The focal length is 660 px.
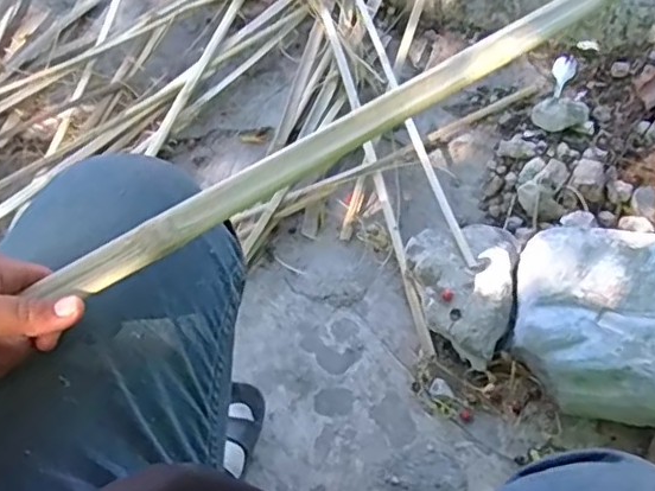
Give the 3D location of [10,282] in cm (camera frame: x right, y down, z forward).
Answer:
(-18.5, 2.2, 38.8)

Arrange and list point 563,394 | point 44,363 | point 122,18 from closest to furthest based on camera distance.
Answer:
point 44,363 → point 563,394 → point 122,18

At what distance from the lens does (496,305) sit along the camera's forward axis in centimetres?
82.0

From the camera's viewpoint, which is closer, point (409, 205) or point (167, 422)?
point (167, 422)

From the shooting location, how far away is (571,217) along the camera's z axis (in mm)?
918

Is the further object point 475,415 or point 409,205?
point 409,205

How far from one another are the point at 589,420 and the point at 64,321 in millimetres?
635

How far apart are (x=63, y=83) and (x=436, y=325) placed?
0.70m

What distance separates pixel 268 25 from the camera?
1108 mm

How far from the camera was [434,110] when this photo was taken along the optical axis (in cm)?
105.1

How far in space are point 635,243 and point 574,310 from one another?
12.8 cm

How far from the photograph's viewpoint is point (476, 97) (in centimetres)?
106.7

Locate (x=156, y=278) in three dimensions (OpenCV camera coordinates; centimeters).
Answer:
(-11.4, 2.2, 44.1)

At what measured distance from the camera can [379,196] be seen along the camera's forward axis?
0.96 m

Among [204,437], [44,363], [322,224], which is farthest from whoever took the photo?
[322,224]

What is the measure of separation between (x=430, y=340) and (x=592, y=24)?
2.048 ft

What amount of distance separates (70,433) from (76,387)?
0.091 ft

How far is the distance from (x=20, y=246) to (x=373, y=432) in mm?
480

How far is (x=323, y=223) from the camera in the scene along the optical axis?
0.96 m

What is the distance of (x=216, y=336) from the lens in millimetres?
474

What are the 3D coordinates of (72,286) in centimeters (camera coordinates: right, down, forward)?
(-15.1, 2.4, 39.5)

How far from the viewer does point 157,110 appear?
1.03 metres

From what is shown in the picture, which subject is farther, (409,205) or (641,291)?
(409,205)
